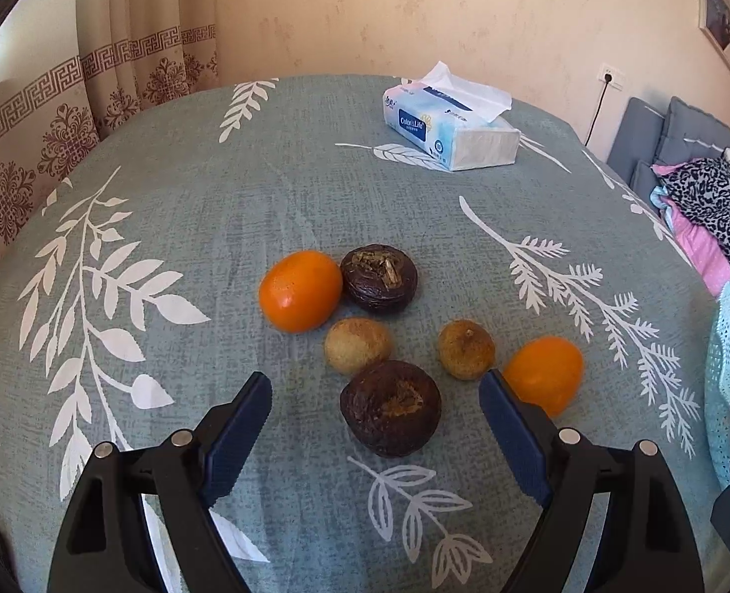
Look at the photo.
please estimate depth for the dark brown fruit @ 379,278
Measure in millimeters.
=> about 147 millimeters
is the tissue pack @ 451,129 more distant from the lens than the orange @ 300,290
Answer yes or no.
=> yes
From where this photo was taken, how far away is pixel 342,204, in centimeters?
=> about 20.8 centimeters
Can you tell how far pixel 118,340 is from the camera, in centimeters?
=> about 13.4 centimeters
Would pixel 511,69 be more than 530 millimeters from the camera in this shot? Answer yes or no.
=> yes
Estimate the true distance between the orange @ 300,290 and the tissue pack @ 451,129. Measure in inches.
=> about 7.4 inches
